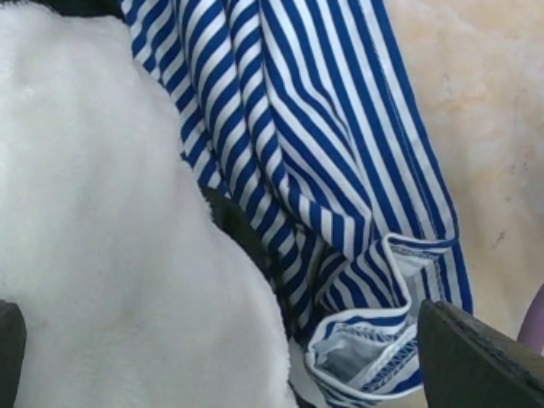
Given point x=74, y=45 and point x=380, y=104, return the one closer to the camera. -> point x=74, y=45
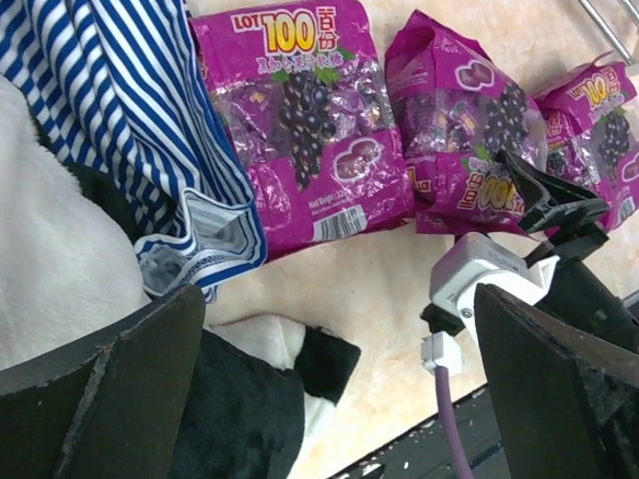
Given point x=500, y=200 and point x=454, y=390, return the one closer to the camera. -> point x=500, y=200
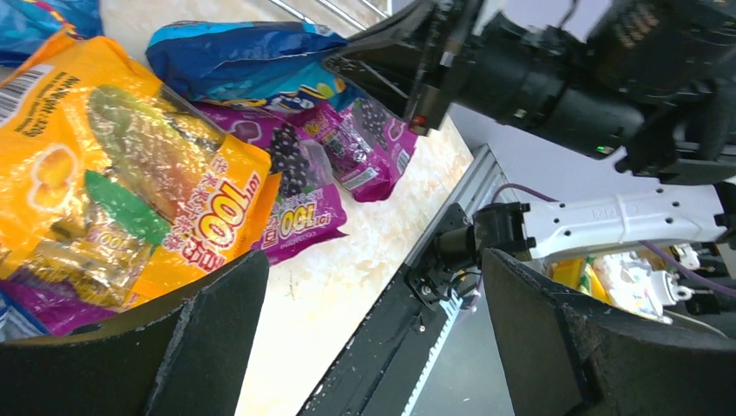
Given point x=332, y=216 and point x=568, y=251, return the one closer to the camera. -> point x=332, y=216
